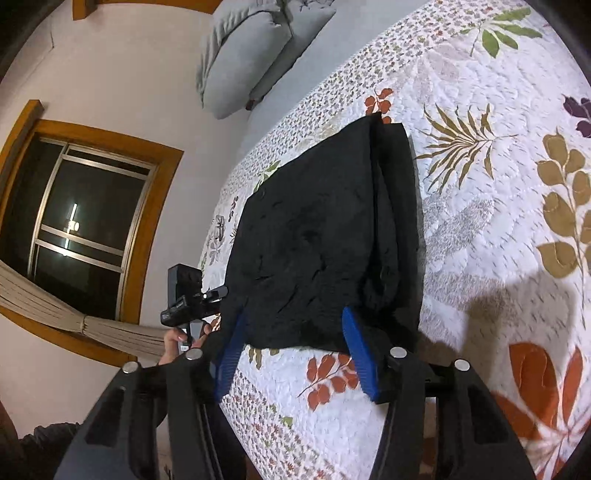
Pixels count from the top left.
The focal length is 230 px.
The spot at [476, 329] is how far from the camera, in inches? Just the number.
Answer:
4.3
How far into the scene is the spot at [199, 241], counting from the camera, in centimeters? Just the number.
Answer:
153.3
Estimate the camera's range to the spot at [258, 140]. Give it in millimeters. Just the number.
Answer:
778
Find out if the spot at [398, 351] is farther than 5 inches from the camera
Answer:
no
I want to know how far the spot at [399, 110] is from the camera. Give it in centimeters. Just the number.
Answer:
23.6
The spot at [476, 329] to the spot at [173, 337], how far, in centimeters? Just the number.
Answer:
47.0
